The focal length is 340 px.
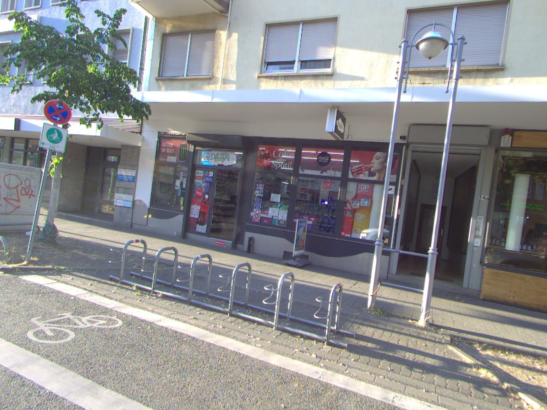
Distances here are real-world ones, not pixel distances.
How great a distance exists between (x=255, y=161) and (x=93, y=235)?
198 inches

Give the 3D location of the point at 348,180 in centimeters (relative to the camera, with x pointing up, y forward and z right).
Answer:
(61, 861, 194)

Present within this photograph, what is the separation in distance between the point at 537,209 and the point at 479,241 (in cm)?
1065

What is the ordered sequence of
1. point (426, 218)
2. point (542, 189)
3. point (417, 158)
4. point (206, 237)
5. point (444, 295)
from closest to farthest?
point (444, 295) < point (417, 158) < point (206, 237) < point (426, 218) < point (542, 189)

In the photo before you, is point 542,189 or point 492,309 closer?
point 492,309

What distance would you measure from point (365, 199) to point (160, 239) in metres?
6.15

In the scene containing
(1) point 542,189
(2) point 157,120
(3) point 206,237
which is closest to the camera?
(3) point 206,237

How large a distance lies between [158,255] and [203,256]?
1.13 metres

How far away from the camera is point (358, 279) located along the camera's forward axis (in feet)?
25.4

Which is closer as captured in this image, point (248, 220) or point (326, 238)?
point (326, 238)

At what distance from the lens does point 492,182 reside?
7209mm

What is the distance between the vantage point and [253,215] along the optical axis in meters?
9.91

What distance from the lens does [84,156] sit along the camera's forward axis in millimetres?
14415

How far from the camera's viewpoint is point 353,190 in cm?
864

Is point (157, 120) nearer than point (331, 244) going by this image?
No

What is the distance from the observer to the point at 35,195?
30.5 ft

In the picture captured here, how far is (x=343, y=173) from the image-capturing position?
342 inches

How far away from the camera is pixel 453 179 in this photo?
12.4 metres

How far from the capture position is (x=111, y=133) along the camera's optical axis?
35.6ft

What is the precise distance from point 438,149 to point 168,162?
321 inches

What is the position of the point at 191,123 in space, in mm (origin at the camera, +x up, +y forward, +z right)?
(2507, 11031, -2583)

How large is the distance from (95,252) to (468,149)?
28.3ft

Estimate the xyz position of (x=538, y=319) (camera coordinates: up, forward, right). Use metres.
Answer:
(-2.11, 6.12, 5.08)
